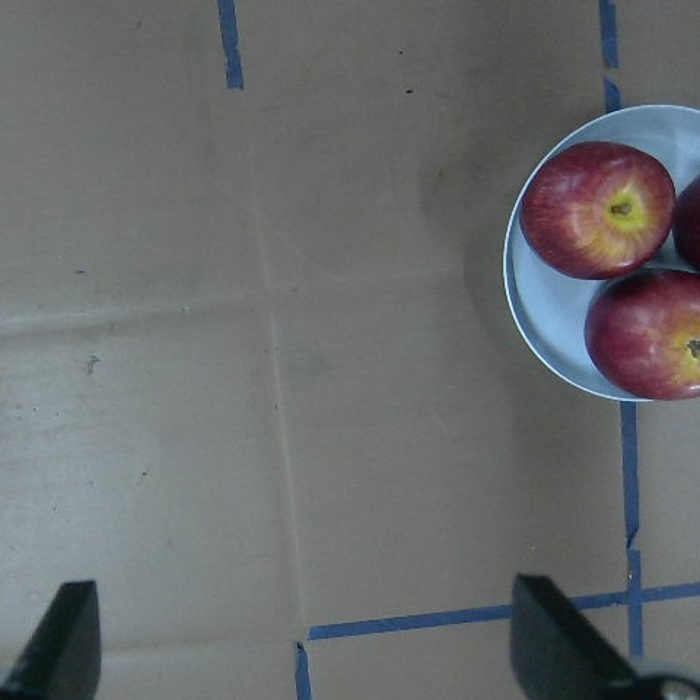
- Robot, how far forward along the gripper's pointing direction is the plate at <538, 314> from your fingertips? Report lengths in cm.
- around 28 cm
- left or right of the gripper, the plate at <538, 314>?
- right
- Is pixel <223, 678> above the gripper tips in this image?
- no
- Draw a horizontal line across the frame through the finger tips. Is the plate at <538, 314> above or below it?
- above
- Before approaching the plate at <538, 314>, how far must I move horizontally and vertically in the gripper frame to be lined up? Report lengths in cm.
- right 17 cm and up 6 cm
